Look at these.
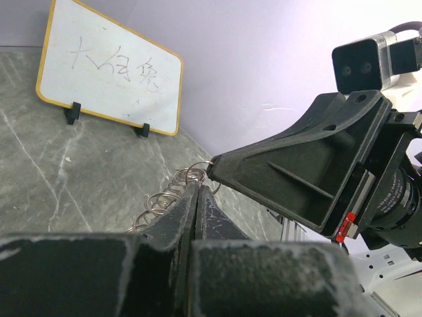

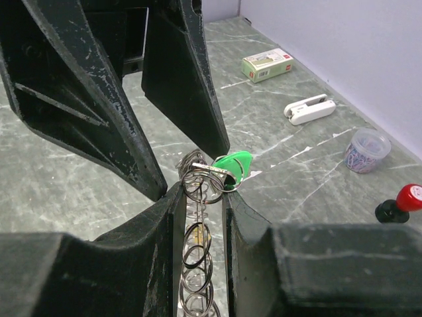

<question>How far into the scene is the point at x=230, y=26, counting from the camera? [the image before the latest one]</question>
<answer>25.2 inches</answer>
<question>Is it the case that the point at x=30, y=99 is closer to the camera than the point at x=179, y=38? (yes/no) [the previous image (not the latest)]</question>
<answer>yes</answer>
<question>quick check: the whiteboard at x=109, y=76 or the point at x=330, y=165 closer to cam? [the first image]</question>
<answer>the point at x=330, y=165</answer>
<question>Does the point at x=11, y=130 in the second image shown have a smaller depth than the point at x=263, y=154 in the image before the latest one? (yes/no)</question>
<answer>no</answer>
